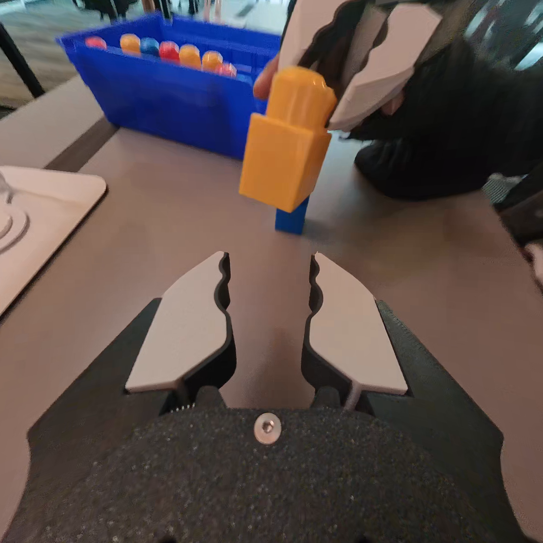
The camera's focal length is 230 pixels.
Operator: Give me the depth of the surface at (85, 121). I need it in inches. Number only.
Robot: 15.1
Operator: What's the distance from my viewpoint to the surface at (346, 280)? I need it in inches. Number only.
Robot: 4.1
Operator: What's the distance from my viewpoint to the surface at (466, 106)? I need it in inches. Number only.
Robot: 10.7
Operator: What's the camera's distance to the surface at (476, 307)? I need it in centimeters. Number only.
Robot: 22.1
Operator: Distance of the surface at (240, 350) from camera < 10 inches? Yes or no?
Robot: yes
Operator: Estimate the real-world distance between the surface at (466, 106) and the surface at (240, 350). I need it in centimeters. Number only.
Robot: 37.7
